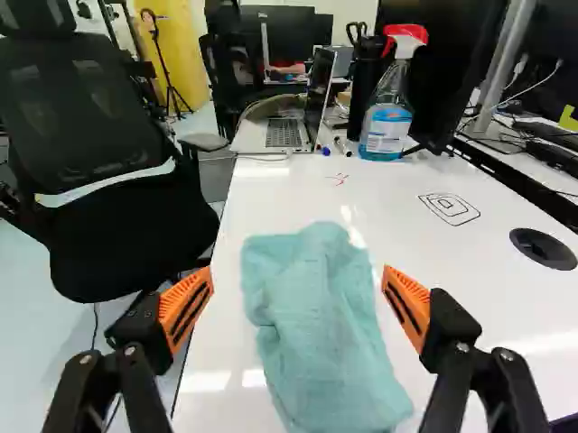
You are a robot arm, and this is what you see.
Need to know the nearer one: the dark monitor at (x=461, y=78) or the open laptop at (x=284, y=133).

dark monitor

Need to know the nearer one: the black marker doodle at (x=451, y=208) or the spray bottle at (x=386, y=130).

black marker doodle

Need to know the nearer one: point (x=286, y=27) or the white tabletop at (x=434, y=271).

white tabletop at (x=434, y=271)

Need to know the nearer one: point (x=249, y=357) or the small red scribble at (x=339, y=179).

point (x=249, y=357)

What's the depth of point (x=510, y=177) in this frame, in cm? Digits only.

50.9

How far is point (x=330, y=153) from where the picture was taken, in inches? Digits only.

23.5

